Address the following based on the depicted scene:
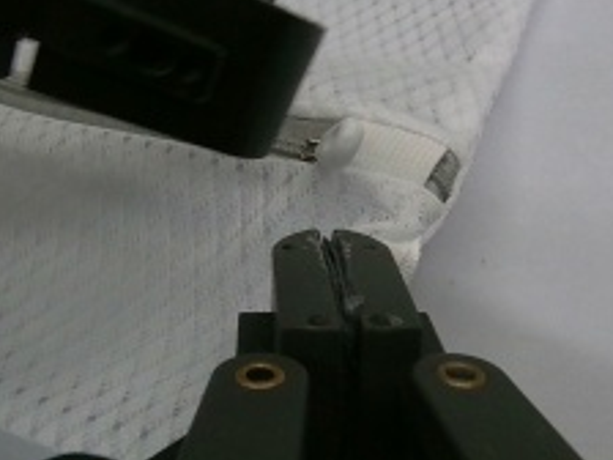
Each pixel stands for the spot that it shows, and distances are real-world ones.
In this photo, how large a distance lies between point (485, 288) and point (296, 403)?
9.1 centimetres

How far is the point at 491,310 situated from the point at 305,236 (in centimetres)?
5.6

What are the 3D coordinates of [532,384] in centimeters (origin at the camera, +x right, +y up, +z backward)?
(5.0, -3.4, -13.1)

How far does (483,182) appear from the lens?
0.16 metres

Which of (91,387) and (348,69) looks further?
(348,69)

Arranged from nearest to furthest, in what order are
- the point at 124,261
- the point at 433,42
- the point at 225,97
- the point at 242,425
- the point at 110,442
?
the point at 242,425 < the point at 225,97 < the point at 110,442 < the point at 124,261 < the point at 433,42

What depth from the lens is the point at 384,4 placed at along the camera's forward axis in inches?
7.93

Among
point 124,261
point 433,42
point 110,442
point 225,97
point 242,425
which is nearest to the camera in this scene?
point 242,425

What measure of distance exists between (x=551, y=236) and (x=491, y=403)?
3.82 inches

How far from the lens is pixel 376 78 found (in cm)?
18.1

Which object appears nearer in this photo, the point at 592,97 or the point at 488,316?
the point at 488,316

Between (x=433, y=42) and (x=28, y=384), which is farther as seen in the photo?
(x=433, y=42)

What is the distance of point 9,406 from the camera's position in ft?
0.44

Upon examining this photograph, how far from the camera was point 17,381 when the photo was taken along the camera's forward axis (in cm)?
13.9

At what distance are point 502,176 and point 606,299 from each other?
1.66 inches

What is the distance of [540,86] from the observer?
0.18 meters

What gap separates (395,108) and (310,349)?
0.348ft

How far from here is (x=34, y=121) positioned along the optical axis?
0.18m

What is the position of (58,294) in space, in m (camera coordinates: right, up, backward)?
(-0.066, -0.017, -0.156)

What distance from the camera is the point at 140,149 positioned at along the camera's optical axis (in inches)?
6.69

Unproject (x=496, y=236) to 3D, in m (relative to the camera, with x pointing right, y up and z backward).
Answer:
(0.048, -0.002, -0.153)

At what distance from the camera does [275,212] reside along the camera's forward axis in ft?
0.50
